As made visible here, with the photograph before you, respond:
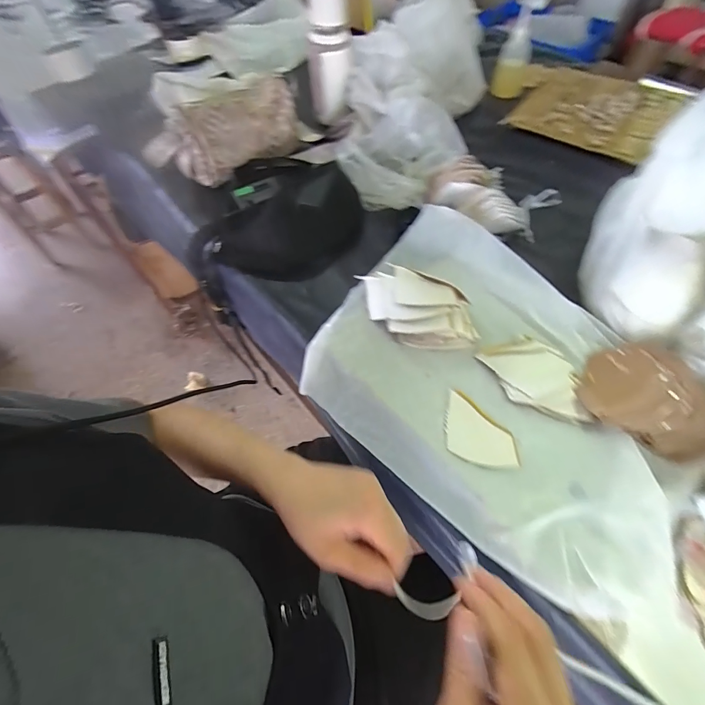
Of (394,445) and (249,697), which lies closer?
(249,697)

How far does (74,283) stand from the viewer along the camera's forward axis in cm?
155.9

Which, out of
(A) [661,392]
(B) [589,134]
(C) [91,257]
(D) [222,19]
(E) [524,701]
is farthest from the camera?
(C) [91,257]

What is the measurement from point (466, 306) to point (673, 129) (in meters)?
0.28

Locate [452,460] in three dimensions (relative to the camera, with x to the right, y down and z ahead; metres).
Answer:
(0.109, 0.118, 0.395)

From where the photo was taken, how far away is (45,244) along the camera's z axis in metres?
1.67

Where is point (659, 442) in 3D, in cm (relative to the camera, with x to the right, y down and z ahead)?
(33.0, 9.7, 38.9)

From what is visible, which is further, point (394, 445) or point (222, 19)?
point (222, 19)

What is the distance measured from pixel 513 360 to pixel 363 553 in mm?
296

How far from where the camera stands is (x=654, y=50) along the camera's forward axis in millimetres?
1619

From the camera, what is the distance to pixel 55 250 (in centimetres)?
169.7

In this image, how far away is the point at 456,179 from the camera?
61.9cm

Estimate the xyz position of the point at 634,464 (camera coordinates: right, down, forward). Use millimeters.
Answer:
(290, 115, 371)

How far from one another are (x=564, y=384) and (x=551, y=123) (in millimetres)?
659

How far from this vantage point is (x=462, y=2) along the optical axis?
0.84 metres

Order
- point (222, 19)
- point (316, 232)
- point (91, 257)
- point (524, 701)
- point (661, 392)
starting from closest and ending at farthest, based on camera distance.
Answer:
point (524, 701) → point (661, 392) → point (316, 232) → point (222, 19) → point (91, 257)

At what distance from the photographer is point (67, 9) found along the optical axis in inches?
48.51

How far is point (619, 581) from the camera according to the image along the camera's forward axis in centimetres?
32.2

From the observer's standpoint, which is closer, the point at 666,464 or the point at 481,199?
the point at 666,464

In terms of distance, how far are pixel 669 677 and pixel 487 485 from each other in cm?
20.2

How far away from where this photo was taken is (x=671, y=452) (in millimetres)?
388

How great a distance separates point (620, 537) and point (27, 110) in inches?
54.52

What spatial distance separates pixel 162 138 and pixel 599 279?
0.75m
